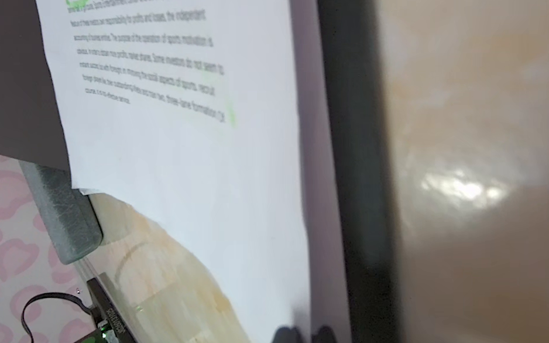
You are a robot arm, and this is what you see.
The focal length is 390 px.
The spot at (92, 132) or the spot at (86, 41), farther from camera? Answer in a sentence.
The farther one is the spot at (92, 132).

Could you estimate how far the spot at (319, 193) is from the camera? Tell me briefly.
Close to 8.5cm.

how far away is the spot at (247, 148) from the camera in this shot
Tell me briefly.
9.9cm.

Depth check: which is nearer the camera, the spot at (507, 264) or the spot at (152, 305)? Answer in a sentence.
The spot at (507, 264) is nearer the lens.

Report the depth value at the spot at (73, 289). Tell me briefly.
73.7cm, roughly.

